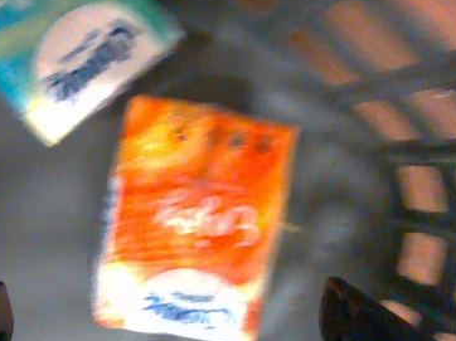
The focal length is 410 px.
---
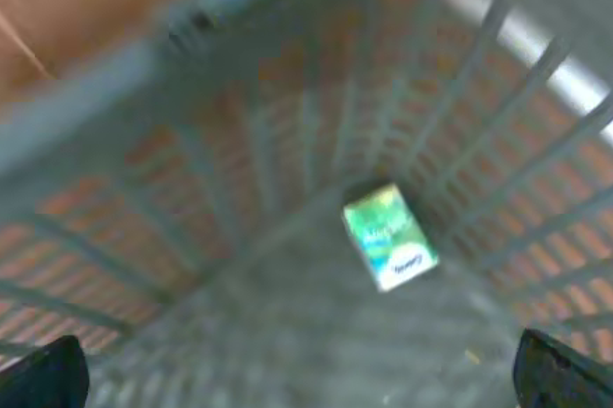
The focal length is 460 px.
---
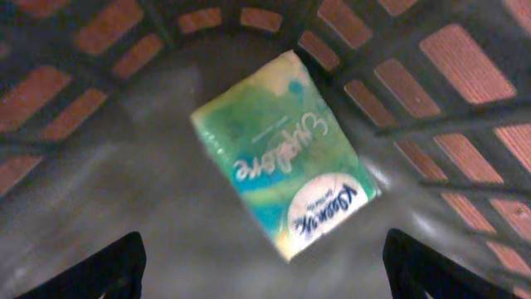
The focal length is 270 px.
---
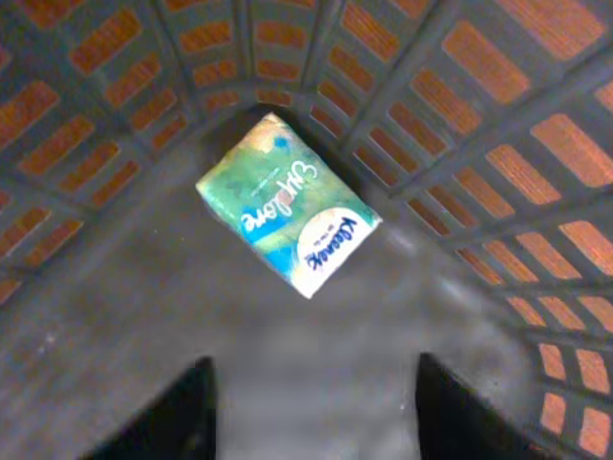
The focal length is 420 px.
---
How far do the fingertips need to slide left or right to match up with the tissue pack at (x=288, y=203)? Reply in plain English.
The left-right offset of the tissue pack at (x=288, y=203) with respect to the end effector is 1.4 cm to the left.
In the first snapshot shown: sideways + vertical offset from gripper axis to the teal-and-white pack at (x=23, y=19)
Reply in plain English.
The alignment correction needed for the teal-and-white pack at (x=23, y=19) in the gripper frame is 3.9 cm to the left and 5.7 cm up.
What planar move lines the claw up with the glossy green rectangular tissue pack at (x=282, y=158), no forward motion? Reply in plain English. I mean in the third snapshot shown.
The planar move that aligns the end effector with the glossy green rectangular tissue pack at (x=282, y=158) is 0.7 cm to the right and 2.2 cm up.
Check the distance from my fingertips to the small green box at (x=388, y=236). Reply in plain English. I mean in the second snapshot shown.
Measured at the fingertips, my distance to the small green box at (x=388, y=236) is 28.0 cm.
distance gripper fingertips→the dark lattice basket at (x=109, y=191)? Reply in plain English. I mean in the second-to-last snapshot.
The distance from the fingertips to the dark lattice basket at (x=109, y=191) is 8.1 cm.
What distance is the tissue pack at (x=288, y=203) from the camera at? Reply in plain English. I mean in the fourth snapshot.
The distance from the camera to the tissue pack at (x=288, y=203) is 18.7 cm.
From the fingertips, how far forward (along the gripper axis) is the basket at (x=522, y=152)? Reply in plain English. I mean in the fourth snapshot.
The basket at (x=522, y=152) lies ahead of the gripper tips, along the gripper axis, by 4.7 cm.
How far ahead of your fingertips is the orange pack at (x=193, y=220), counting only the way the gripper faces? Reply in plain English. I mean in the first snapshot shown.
The remaining forward travel before the fingers are even with the orange pack at (x=193, y=220) is 3.4 cm.
